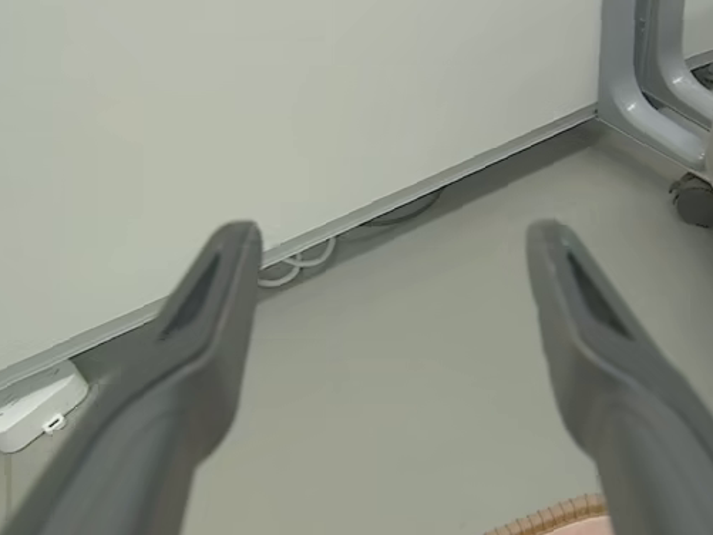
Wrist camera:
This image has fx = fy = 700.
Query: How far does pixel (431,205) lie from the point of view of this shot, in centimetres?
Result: 84.2 centimetres
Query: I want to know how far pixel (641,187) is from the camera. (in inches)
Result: 31.3 inches
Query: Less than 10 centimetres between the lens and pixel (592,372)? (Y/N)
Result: Y
